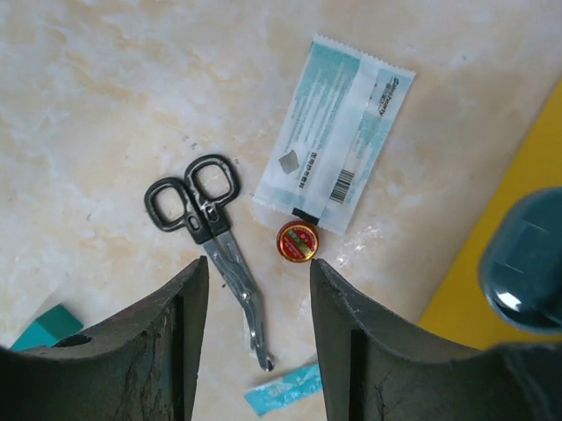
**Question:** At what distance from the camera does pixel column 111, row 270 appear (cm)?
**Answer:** 25.4

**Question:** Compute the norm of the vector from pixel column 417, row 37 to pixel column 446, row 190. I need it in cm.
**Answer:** 8.8

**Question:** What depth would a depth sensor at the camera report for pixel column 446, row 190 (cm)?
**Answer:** 22.5

